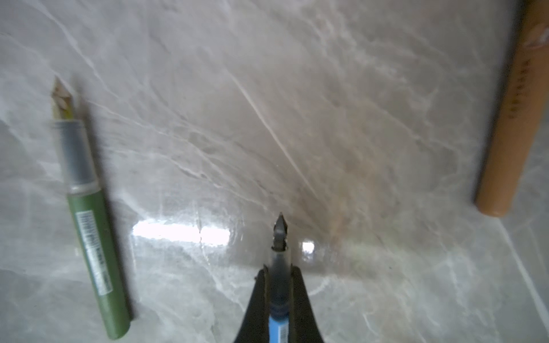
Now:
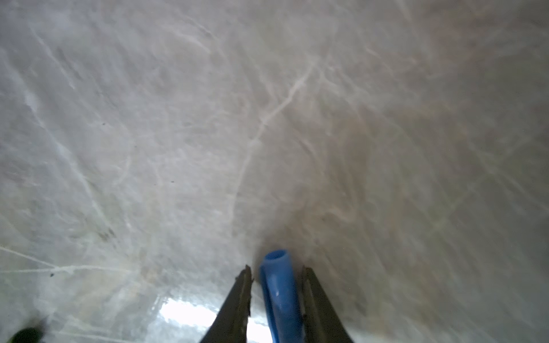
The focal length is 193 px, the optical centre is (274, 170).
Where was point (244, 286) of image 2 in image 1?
on the gripper
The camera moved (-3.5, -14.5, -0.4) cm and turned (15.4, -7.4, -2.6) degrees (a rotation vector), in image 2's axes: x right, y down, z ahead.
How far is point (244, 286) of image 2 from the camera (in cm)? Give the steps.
Same point in image 1: it moves with the camera, so can't triangulate
Estimated depth ≈ 7.9 cm
